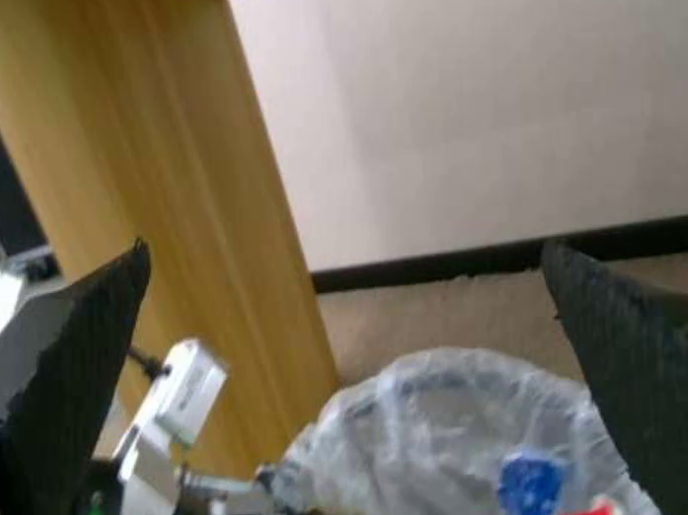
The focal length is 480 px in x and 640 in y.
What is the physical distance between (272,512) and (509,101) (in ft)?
2.424

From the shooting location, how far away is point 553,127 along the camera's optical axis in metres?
0.827

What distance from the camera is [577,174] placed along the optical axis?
2.757 feet

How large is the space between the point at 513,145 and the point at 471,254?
17.5 centimetres

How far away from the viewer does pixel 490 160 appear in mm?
883

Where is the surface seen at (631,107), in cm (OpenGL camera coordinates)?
(45.2, 17.9, -77.8)

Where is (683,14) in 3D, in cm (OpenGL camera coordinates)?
(48.7, 26.3, -71.3)

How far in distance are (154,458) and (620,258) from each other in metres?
0.863

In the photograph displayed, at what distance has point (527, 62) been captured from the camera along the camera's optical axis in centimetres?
80.4

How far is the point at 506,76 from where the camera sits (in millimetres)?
823

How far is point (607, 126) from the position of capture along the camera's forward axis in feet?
2.622

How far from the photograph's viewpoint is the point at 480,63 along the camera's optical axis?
2.724 ft

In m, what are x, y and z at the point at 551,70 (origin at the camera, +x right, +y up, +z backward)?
(0.336, 0.230, -0.797)

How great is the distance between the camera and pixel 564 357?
27.76 inches

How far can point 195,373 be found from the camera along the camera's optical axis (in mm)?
235

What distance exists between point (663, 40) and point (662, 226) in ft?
0.750

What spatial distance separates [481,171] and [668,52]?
0.301 metres
